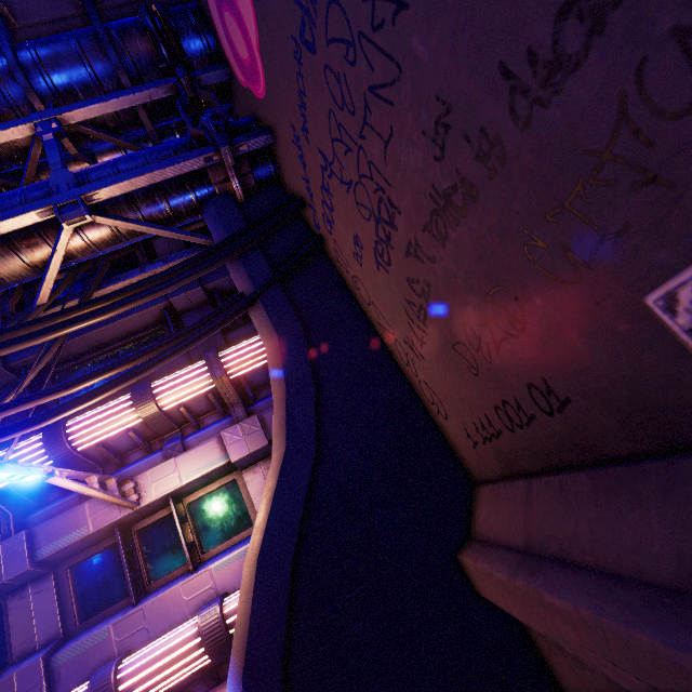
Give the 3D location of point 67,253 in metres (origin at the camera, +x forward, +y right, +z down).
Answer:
(6.04, -4.86, -1.61)

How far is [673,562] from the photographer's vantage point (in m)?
1.71

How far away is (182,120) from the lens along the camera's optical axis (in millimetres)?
8352

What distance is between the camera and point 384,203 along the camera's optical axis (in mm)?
3504

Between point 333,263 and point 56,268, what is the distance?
4.64 m

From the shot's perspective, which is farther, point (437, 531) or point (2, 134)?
point (2, 134)

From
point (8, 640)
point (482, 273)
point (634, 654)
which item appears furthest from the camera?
point (8, 640)

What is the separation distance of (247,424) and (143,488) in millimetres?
2490

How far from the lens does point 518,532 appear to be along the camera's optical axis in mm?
3223

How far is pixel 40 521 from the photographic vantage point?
24.2 feet

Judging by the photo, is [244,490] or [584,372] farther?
[244,490]

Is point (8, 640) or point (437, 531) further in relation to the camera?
point (8, 640)

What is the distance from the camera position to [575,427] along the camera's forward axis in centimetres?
243

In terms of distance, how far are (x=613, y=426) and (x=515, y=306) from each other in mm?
950

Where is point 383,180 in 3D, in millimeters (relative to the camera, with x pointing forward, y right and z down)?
(3318, 358, -1592)

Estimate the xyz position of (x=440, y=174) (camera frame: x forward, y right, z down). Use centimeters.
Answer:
(255, 70, -126)

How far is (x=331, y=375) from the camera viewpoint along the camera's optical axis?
206 inches

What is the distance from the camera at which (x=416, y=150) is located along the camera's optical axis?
8.77 ft

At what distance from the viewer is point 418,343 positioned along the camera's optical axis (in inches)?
167

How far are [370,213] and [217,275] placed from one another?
7.01m

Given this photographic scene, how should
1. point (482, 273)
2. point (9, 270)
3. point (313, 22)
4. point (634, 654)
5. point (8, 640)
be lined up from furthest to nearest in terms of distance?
1. point (8, 640)
2. point (9, 270)
3. point (313, 22)
4. point (482, 273)
5. point (634, 654)

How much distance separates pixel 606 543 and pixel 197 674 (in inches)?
282

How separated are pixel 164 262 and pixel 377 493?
20.0 ft
